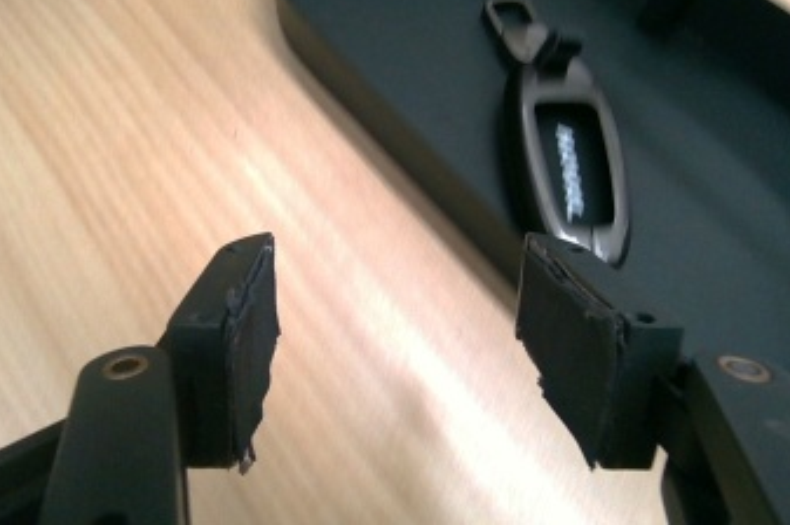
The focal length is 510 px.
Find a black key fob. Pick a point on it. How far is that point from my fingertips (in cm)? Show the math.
Where the fingertips would meet: pixel (395, 273), depth ≈ 11.2 cm
Black key fob: pixel (566, 165), depth ≈ 18.5 cm
Forward = object depth - fingertip depth = 18.5 - 11.2 = 7.3 cm
Right of the fingertips ≈ 6.8 cm
Down from the fingertips ≈ -3.5 cm
Distance = √(forward² + right² + down²) = √(7.3² + 6.8² + (-3.5)²) = 10.6 cm
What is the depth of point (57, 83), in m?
0.217
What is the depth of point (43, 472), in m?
0.061
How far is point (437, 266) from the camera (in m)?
0.184
